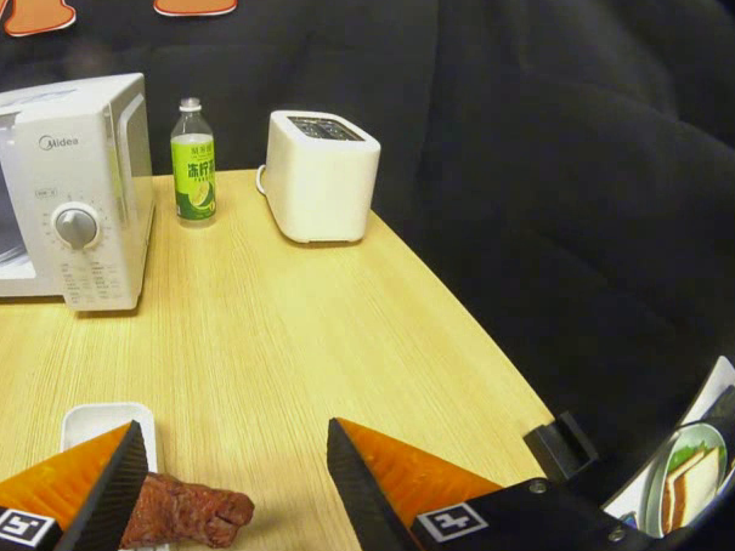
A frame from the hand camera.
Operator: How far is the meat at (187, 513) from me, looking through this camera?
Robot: 154mm
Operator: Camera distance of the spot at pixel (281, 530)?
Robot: 218mm
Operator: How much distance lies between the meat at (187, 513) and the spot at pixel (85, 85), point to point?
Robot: 483mm
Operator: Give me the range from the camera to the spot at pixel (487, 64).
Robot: 667mm
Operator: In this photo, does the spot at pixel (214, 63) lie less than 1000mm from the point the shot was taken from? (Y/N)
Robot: Y
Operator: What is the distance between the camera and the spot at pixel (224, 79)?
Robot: 614mm
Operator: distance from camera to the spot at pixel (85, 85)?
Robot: 304mm
